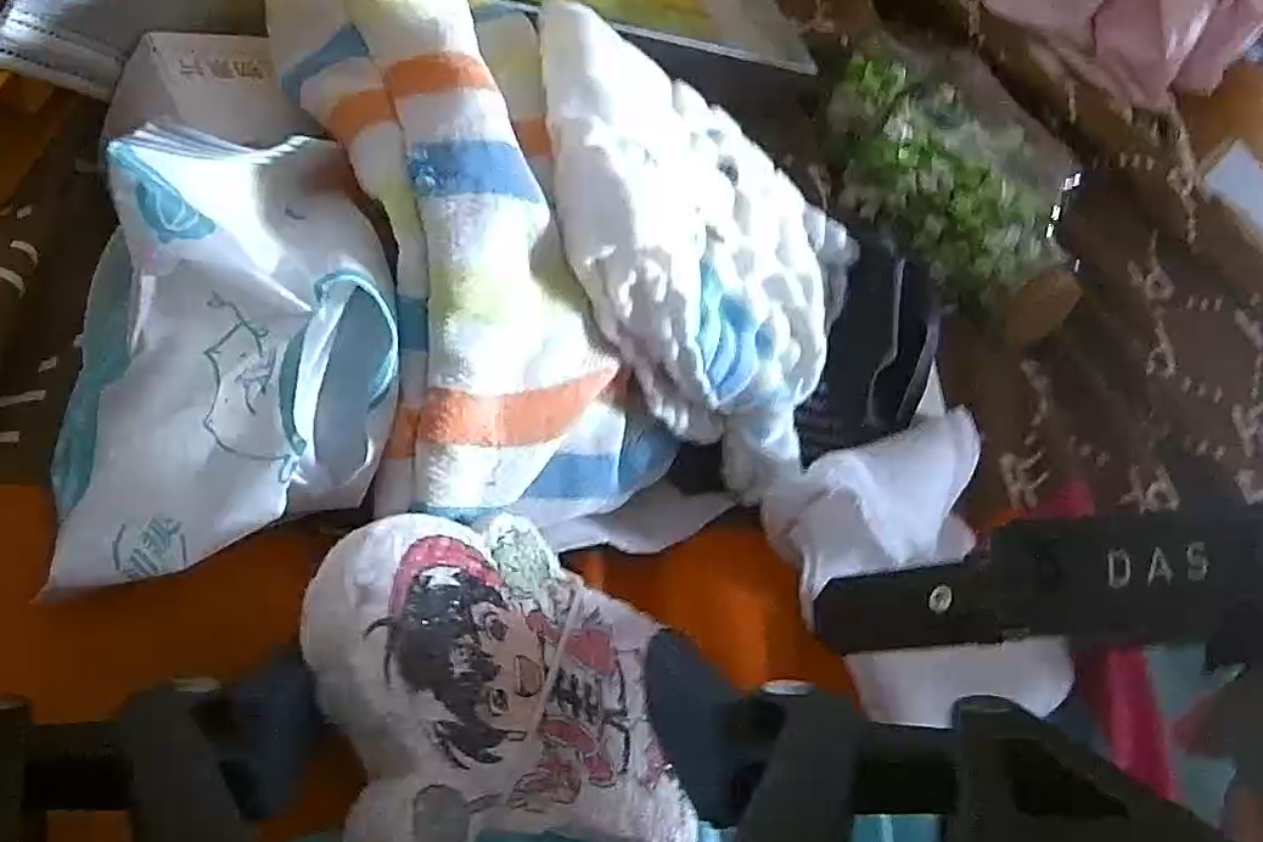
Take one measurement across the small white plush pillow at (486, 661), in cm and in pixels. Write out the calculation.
Physical size ≈ 5.6 cm
Endpoints: (460, 520), (518, 835)
Size in pixels = √((518 - 460)² + (835 - 520)²) = 320 px
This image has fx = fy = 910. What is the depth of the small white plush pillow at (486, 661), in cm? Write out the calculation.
Depth = focal length · physical size / size in pixels = 910 · 5.6 / 320 = 15.9 cm
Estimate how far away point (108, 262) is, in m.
0.148
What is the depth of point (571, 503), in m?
0.207
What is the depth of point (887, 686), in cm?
21.9
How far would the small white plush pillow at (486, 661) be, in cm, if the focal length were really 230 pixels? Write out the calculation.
Depth = focal length · physical size / size in pixels = 230 · 5.6 / 320 = 4.0 cm
